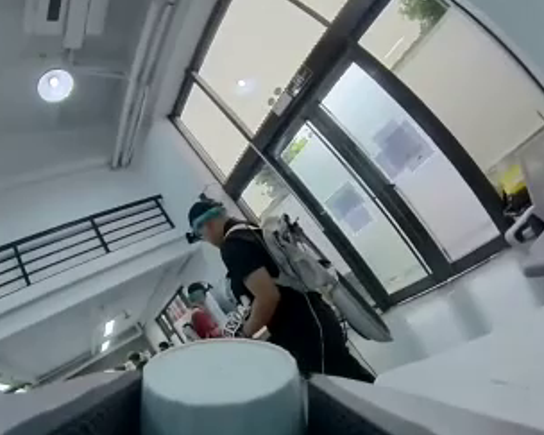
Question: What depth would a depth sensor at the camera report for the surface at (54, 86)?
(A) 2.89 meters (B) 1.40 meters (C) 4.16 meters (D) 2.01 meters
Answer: (A) 2.89 meters

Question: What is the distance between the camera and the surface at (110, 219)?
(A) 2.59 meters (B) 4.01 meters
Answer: (B) 4.01 meters

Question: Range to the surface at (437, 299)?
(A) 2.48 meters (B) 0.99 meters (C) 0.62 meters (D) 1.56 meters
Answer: (A) 2.48 meters

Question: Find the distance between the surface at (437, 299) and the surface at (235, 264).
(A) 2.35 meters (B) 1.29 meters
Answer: (A) 2.35 meters

